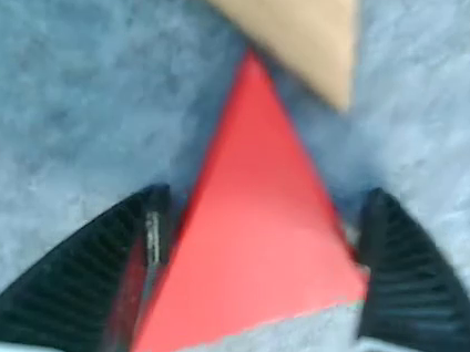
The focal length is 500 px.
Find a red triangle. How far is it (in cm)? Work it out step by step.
Location: (262, 257)
Edge pixels: (189, 206), (358, 271)
Apparent size = √((358 - 189)² + (271 - 206)²) = 181 px
Real size ≈ 4.2 cm
Depth = focal length · real size / apparent size = 500 · 4.2 / 181 = 11.6 cm
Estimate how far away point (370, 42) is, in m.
0.099
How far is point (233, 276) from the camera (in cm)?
11.9
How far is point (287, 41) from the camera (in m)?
0.090
